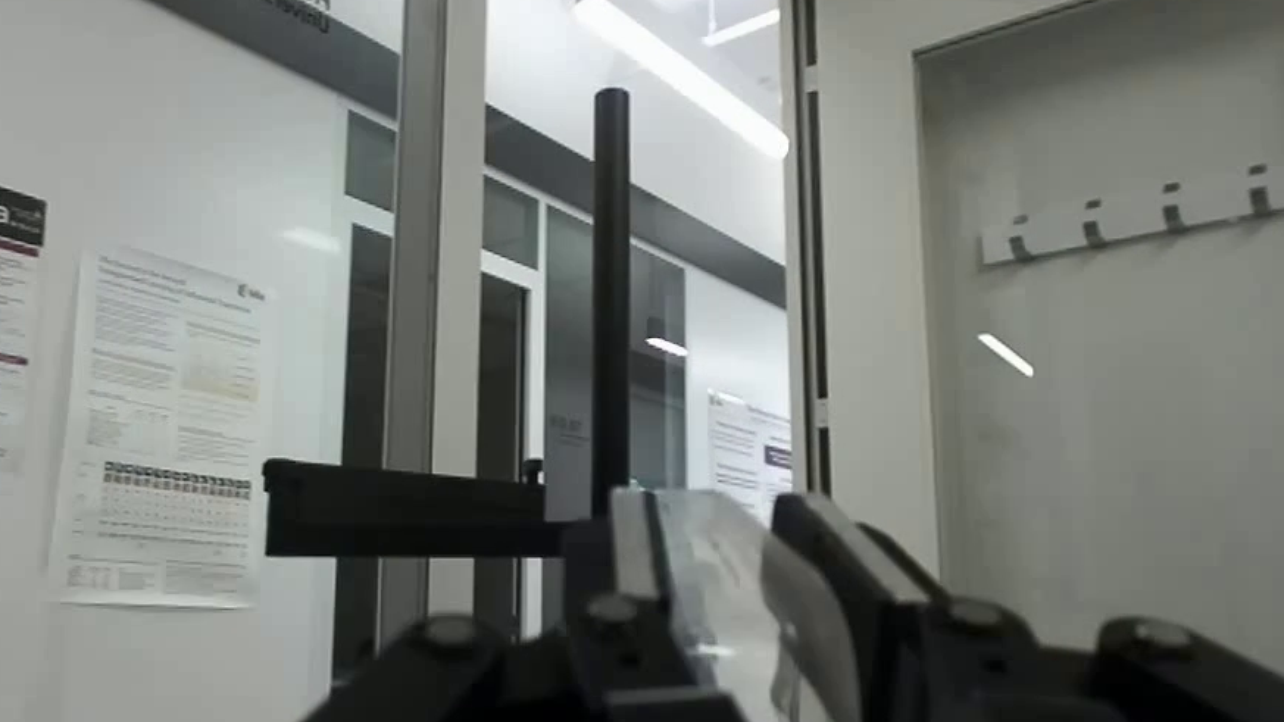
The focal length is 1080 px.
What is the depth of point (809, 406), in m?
2.29
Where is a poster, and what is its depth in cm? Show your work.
Location: (162, 456)
Edges: (152, 604), (175, 263)
Size in pixels = sqrt((175 - 152)^2 + (604 - 263)^2) = 342 px
Real size: about 84.6 cm
Depth = focal length * real size / size in pixels = 1080 * 84.6 / 342 = 267.2 cm
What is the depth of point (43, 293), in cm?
242.3
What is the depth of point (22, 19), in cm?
242.7
